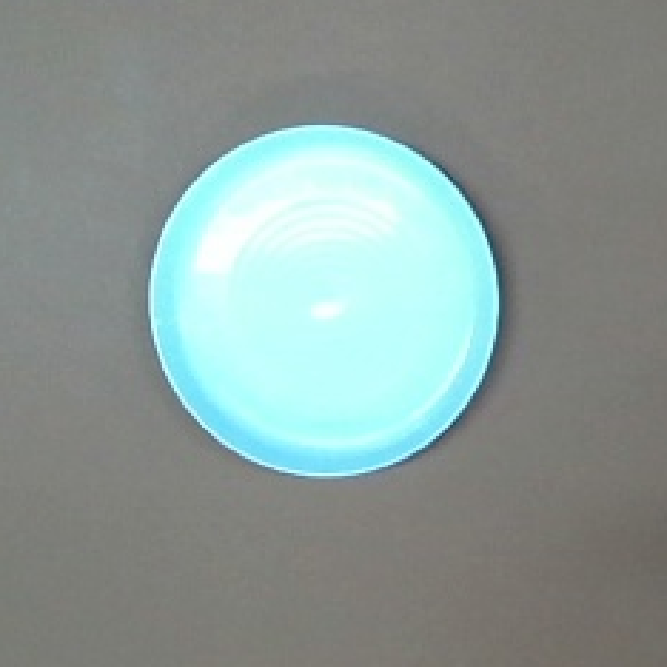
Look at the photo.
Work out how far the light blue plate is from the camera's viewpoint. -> Roughly 59.5 cm.
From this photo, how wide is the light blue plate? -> Probably around 18.6 cm.
